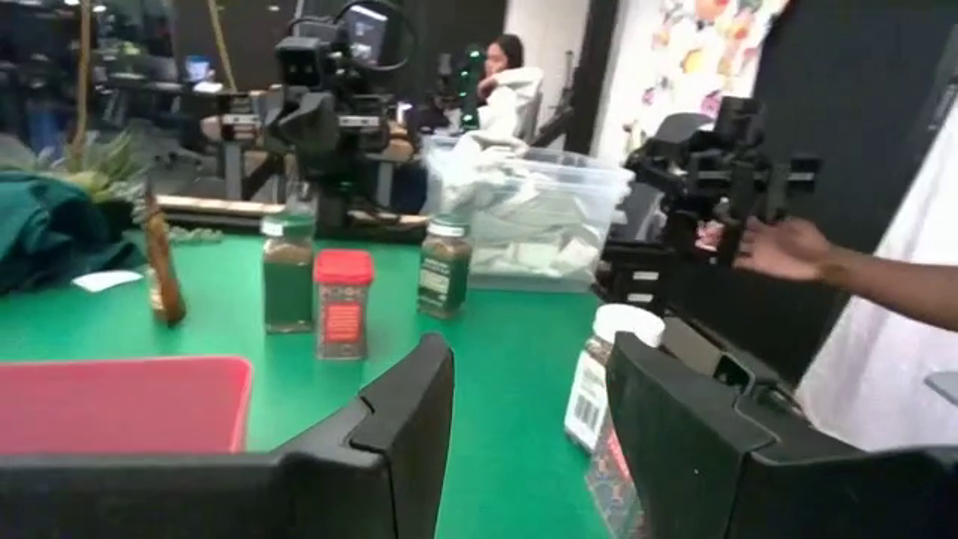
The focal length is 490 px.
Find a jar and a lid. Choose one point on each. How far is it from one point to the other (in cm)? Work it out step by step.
Jar: pixel (446, 246), depth ≈ 53.7 cm
Lid: pixel (345, 264), depth ≈ 48.3 cm
Gap in the image plane ≈ 10.0 cm
Depth gap = 53.7 - 48.3 = 5.4 cm
Total distance = √(gap in the image plane² + depth gap²) = √(10.0² + 5.4²) = 11.4 cm
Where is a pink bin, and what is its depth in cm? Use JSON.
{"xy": [160, 404], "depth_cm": 28.8}
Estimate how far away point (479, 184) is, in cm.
59.4
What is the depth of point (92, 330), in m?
0.47
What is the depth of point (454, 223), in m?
0.53
